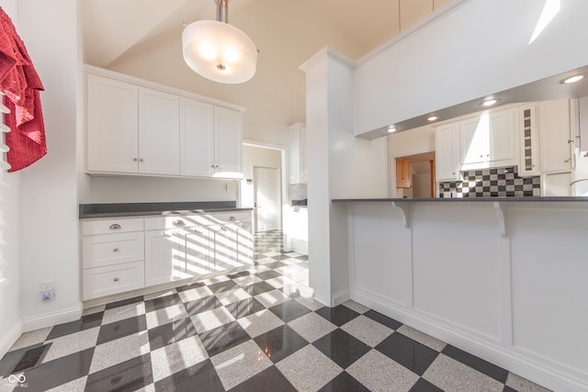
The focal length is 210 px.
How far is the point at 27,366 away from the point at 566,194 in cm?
489

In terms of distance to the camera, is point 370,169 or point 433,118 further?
point 370,169

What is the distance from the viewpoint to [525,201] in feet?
3.44

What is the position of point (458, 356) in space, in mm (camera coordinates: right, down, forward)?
(1028, 1002, 1300)

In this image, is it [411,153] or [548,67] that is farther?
[411,153]

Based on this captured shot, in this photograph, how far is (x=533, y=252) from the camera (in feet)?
3.73

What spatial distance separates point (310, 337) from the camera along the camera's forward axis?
58.7 inches

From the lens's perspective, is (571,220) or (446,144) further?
(446,144)

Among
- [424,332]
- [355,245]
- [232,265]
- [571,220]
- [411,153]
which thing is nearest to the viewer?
[571,220]

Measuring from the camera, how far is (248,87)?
11.8 feet

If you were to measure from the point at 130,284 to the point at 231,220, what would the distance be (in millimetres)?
1219

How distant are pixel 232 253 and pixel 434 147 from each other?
3.49m

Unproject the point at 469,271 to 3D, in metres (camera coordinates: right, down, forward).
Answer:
(1.14, 0.49, 1.36)

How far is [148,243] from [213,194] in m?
1.24

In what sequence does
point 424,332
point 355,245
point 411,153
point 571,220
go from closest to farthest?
point 571,220, point 424,332, point 355,245, point 411,153

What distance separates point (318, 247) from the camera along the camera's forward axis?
204 centimetres

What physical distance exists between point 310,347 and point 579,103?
7.67 feet

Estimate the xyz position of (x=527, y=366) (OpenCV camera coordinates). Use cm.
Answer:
(127, 93, 113)

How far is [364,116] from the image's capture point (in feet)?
6.61

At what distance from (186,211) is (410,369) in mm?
2449

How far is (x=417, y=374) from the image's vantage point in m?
1.17

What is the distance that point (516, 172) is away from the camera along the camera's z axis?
2.70m

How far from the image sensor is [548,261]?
3.60ft
